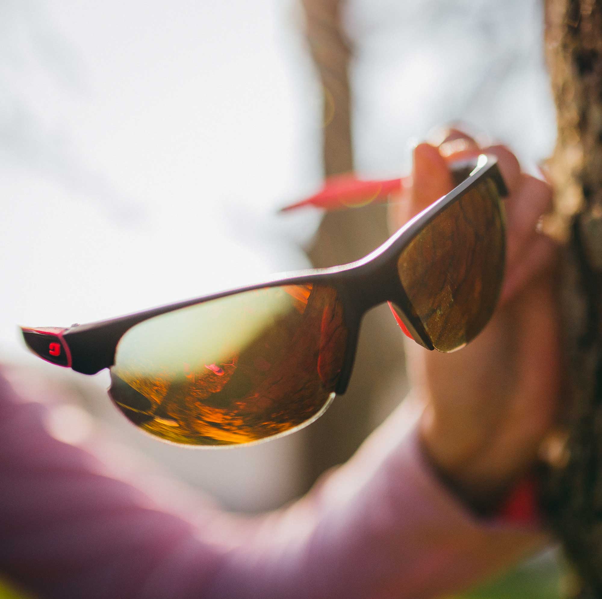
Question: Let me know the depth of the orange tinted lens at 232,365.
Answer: 113 mm

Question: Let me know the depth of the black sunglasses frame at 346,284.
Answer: 113 mm

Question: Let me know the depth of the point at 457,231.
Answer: 120 mm

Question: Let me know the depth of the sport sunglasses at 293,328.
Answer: 114 mm

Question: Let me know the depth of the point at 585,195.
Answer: 145 mm

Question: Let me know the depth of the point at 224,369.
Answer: 113 mm

